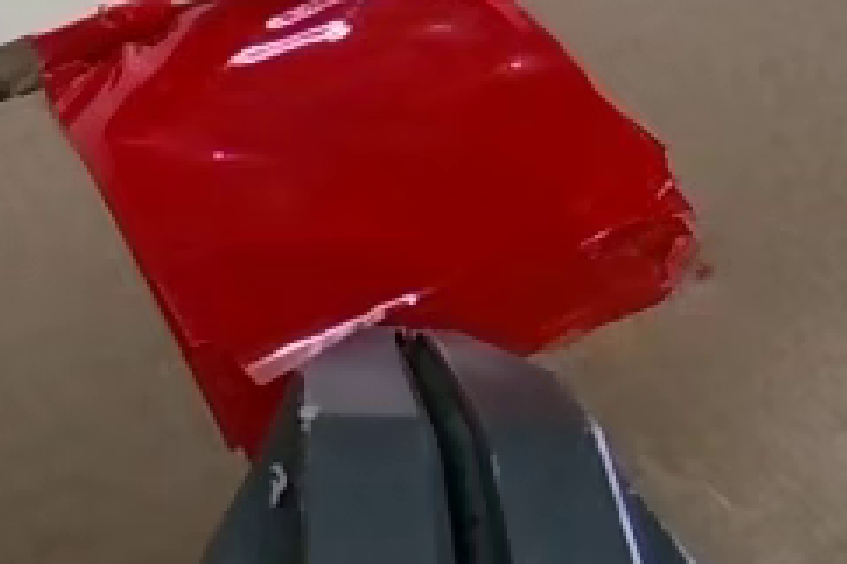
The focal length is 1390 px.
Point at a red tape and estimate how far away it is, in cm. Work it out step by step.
Pixel: (348, 145)
Edge pixels: (130, 245), (593, 85)
Apparent span = sqrt((593 - 130)**2 + (245 - 85)**2) = 490 px
Real span ~ 4.5 cm
Distance = focal length * real span / apparent span = 1390 * 4.5 / 490 = 12.8 cm
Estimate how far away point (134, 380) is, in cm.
10.8
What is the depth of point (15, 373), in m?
0.108
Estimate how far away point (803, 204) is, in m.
0.121
